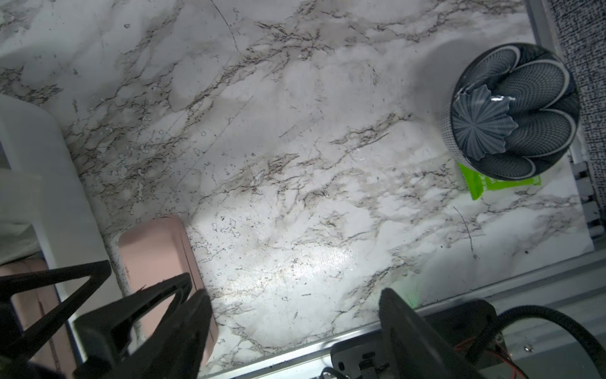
**Question:** Along the approach direction, how far is the dark blue patterned bowl at x=514, y=111 past the fingertips?
**Answer:** 0.174 m from the fingertips.

**Question:** Figure out whether the dark blue patterned bowl at x=514, y=111 lies left or right of the hand.
**Answer:** From what I can see, right.

**Question:** The dark blue patterned bowl at x=514, y=111 relative to the end effector axis, up/down, as seen from the wrist camera?
**Answer:** Moving 0.052 m up aligns it.

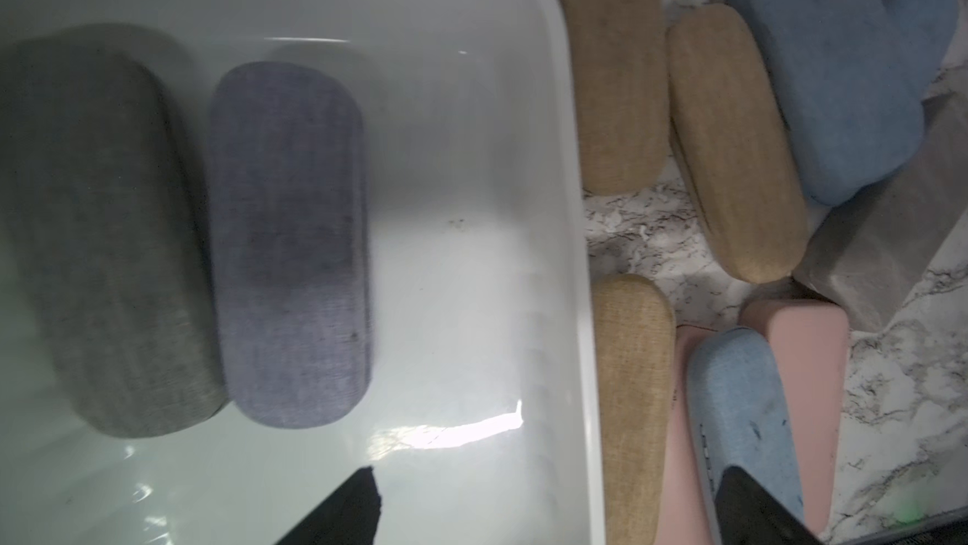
**Question:** Along the approach direction, how far is the grey case at x=107, y=236 past the fingertips?
**Answer:** 0.076 m from the fingertips.

**Question:** Figure out whether the lilac case at x=287, y=248 lies left or right of the hand.
**Answer:** From what I can see, left.

**Question:** The lilac case at x=287, y=248 relative to the end effector axis, up/down, as seen from the wrist camera?
**Answer:** Moving 0.025 m up aligns it.

